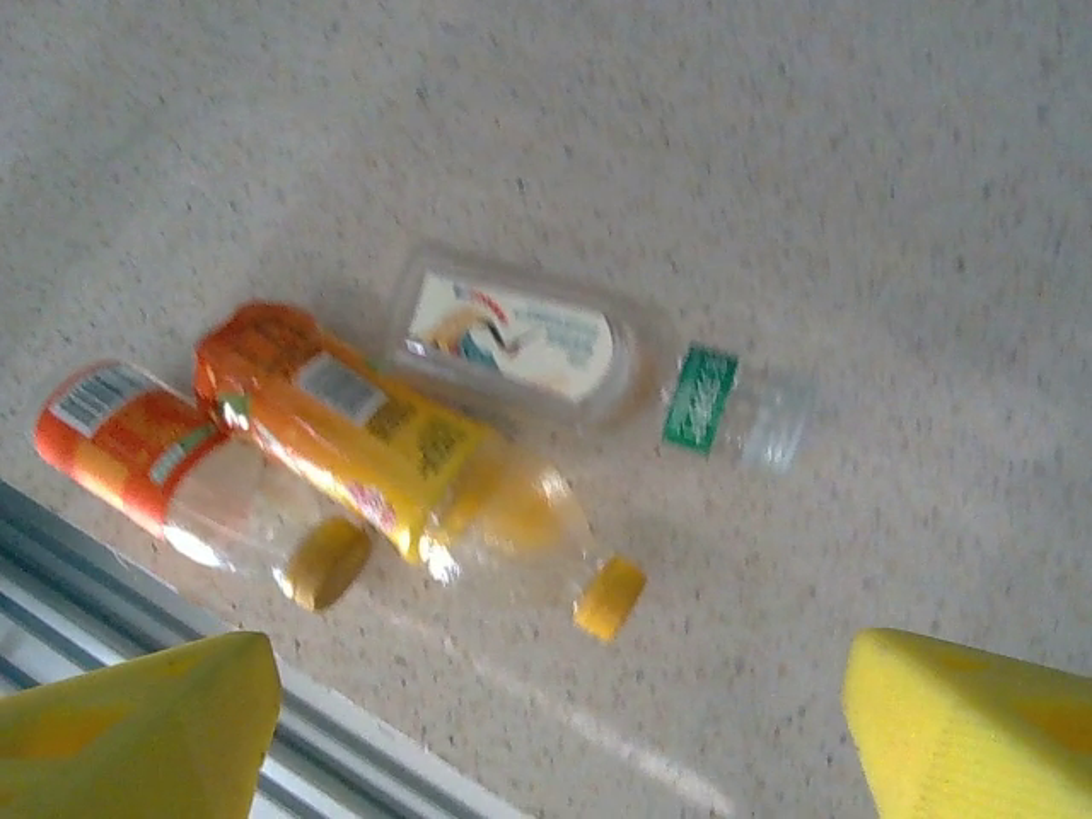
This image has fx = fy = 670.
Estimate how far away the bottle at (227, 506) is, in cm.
29.3
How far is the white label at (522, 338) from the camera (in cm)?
25.7
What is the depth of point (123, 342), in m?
0.356
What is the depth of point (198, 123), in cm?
35.5
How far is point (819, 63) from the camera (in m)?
0.283
